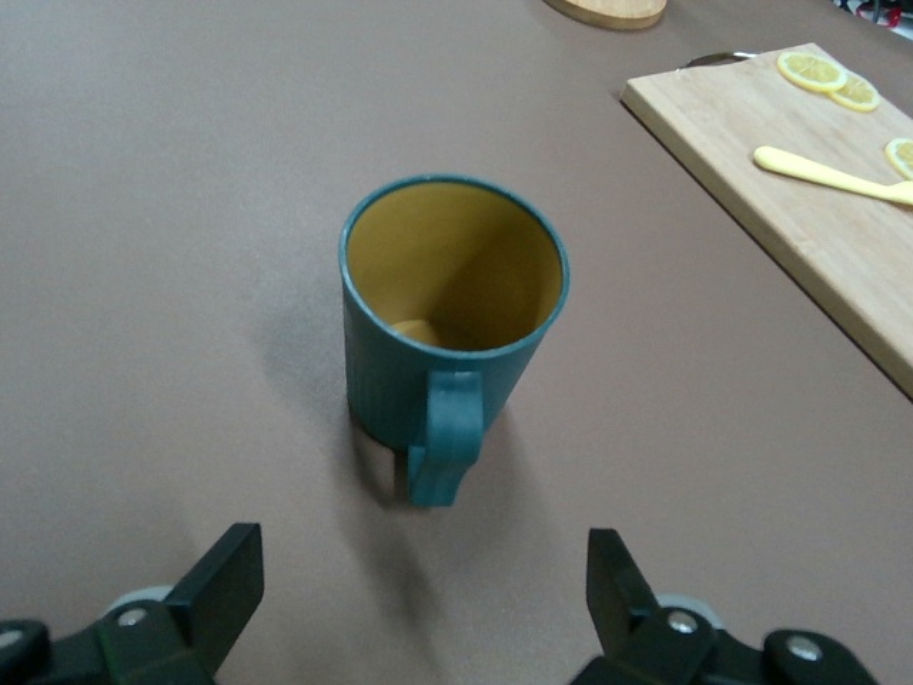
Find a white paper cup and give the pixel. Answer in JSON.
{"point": null}
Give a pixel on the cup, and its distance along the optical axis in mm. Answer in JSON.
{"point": [455, 313], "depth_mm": 282}
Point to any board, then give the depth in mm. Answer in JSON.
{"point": [799, 186], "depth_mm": 391}
